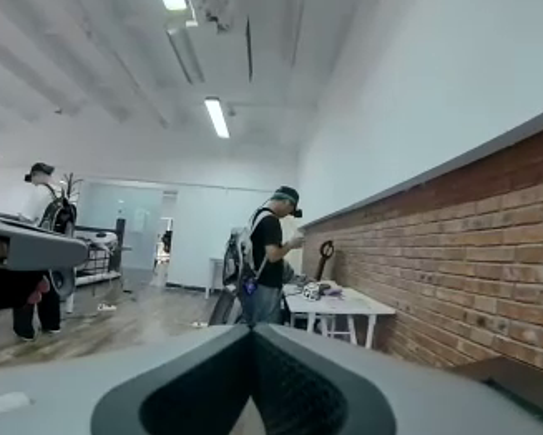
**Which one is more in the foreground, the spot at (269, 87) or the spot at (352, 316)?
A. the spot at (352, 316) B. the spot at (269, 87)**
A

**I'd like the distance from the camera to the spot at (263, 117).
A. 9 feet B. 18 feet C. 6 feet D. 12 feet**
D

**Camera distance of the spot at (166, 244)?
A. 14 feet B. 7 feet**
A

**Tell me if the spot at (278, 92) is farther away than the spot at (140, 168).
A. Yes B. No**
B

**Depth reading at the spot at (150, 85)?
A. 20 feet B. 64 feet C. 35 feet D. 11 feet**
D

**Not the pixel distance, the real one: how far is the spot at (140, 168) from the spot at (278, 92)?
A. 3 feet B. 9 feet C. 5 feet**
B

